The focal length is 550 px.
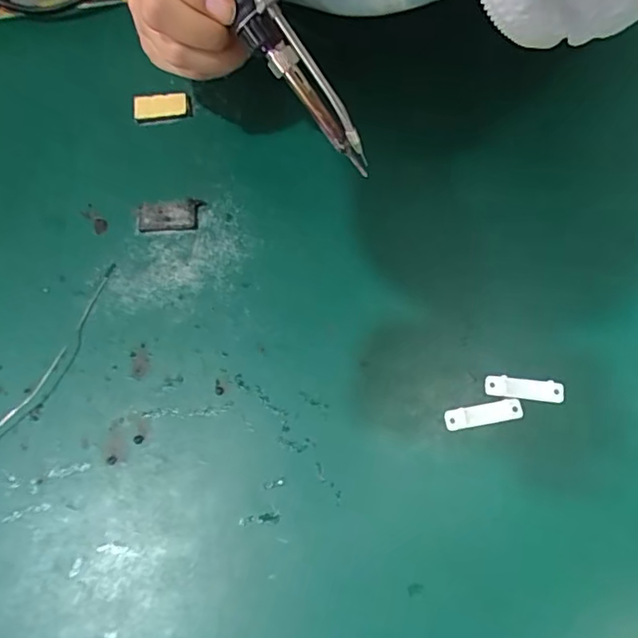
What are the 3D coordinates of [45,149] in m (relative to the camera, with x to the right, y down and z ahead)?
(-0.158, -0.098, 0.317)

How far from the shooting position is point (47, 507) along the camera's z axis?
25.6 cm

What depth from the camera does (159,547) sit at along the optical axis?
25.1 cm

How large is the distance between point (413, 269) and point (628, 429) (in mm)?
130

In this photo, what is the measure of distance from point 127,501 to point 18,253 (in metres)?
0.15

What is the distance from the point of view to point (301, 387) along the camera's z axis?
271 mm

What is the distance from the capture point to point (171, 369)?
275 mm

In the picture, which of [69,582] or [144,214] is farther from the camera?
[144,214]

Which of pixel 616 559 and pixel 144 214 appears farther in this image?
pixel 144 214

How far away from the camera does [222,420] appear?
0.27 m

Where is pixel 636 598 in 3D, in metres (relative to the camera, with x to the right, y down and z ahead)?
(0.140, 0.123, 0.241)

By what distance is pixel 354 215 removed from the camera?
11.63 inches

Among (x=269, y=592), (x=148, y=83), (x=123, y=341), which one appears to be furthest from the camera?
(x=148, y=83)

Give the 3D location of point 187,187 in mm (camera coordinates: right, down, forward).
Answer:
(-74, -74, 306)

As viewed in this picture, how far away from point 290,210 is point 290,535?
16.7cm

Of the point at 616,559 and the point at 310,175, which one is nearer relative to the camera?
the point at 616,559

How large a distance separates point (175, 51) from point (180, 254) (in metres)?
0.10

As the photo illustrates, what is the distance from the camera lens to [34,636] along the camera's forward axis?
0.24m

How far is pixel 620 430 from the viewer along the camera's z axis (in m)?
0.27

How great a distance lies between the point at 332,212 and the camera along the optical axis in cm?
29.7

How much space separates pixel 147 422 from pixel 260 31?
0.610ft

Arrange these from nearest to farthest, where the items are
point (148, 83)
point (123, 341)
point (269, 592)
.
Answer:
point (269, 592)
point (123, 341)
point (148, 83)

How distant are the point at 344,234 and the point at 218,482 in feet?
0.46
